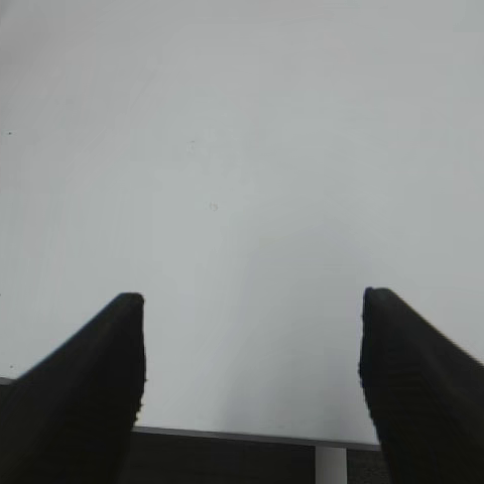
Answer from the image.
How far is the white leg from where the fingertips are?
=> I estimate 260 millimeters.
